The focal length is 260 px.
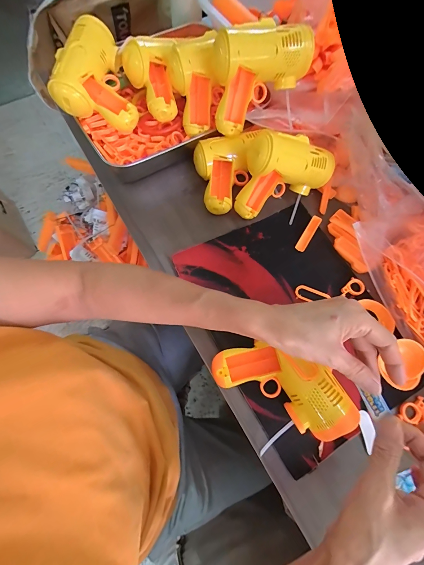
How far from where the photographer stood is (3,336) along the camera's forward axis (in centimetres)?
19.4

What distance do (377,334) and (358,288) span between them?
17.9 centimetres

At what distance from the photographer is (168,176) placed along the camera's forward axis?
1.460 feet

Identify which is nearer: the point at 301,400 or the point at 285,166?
the point at 301,400

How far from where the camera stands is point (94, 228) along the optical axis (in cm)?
58.4

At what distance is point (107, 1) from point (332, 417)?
1.05m

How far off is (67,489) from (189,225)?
333 mm

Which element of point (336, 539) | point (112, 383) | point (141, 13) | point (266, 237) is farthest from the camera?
point (141, 13)

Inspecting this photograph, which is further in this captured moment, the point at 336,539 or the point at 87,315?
the point at 87,315

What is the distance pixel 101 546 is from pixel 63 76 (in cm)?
49.7

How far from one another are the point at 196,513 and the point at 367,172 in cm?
58.2

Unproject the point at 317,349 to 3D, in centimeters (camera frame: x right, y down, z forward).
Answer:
(9.0, 5.7, 22.4)

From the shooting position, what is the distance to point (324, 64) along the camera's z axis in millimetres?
389

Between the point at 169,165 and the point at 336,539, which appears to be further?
the point at 169,165

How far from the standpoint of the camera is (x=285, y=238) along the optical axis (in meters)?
0.41

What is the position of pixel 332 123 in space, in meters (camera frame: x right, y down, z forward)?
(0.175, -0.232, 0.382)

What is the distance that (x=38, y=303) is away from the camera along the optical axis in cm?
23.9

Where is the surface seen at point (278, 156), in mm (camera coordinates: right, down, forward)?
(88, -167, 348)

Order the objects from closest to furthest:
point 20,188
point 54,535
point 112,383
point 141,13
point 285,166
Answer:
point 54,535, point 112,383, point 285,166, point 141,13, point 20,188

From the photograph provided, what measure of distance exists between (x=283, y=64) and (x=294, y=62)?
0.046ft

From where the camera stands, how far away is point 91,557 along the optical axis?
0.17 m

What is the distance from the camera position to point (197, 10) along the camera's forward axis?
1.662 ft

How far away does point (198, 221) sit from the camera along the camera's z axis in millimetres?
410
